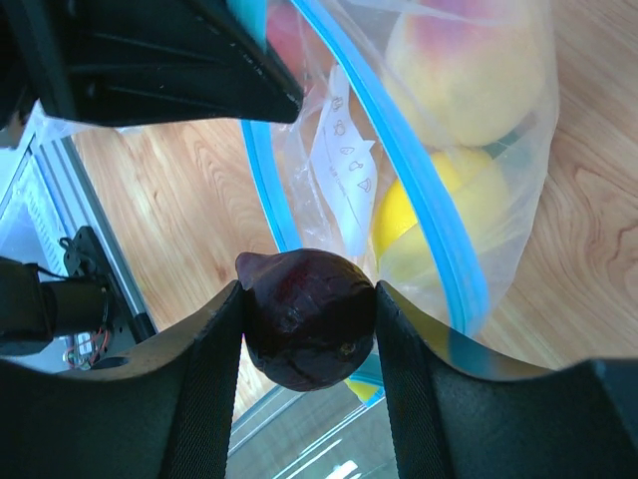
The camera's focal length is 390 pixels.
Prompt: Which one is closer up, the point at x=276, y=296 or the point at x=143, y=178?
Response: the point at x=276, y=296

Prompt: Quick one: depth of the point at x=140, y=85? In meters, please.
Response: ~0.130 m

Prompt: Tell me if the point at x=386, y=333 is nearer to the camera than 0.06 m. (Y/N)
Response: N

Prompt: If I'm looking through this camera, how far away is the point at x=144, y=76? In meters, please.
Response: ~0.127 m

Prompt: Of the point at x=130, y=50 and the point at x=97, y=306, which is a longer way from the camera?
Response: the point at x=97, y=306

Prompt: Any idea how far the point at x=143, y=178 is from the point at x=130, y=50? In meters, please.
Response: ~0.346 m

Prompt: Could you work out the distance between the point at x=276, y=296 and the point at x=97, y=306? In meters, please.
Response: ~0.386 m

